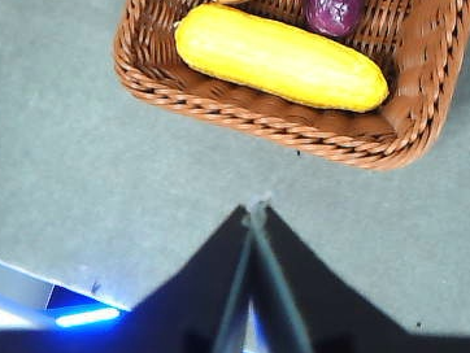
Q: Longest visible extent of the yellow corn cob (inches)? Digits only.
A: 5.1
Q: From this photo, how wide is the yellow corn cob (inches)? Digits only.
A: 1.6
